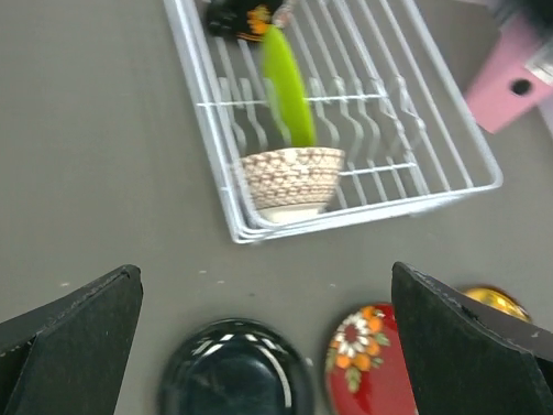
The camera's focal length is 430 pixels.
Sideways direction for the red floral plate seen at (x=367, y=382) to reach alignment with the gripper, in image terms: left.
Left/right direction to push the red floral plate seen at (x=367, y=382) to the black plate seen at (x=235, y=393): left.
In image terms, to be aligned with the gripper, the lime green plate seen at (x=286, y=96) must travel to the left.
